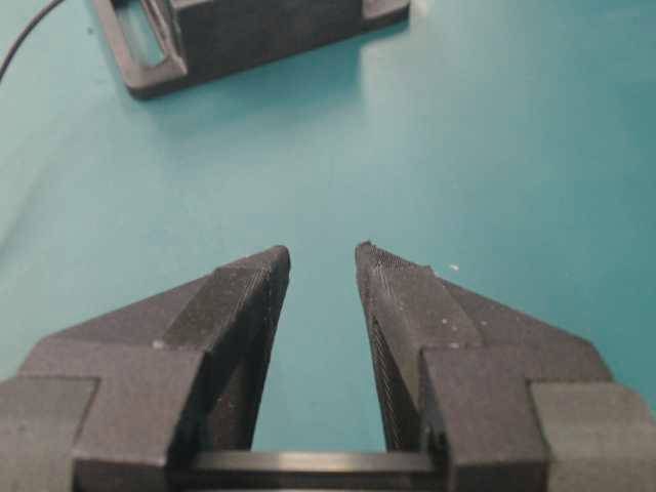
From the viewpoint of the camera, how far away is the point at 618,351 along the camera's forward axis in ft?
0.951

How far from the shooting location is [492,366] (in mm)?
82

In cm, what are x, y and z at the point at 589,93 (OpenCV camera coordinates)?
(15.1, -9.2, 38.0)

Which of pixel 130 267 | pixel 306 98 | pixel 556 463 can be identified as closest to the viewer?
pixel 556 463

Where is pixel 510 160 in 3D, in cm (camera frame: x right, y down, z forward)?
(9.7, -4.9, 34.4)

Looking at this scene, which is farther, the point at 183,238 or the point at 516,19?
the point at 516,19

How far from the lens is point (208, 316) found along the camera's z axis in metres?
0.098

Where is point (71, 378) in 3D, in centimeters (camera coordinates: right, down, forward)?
(-3.0, 1.5, 7.8)

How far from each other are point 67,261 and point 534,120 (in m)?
0.250

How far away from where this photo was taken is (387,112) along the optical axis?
0.361 metres

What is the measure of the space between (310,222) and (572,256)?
0.410 feet

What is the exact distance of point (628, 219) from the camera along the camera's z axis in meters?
0.331

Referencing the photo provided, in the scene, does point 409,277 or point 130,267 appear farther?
point 130,267

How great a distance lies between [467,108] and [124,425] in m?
0.324

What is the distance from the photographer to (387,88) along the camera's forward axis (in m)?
0.373

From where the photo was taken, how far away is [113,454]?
0.221ft

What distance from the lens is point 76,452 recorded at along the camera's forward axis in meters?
0.068

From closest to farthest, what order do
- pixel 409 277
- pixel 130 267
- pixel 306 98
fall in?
pixel 409 277 → pixel 130 267 → pixel 306 98

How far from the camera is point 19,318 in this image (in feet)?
0.883

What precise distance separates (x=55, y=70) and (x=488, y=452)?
0.350m

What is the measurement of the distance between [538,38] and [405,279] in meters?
0.342

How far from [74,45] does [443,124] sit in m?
0.208
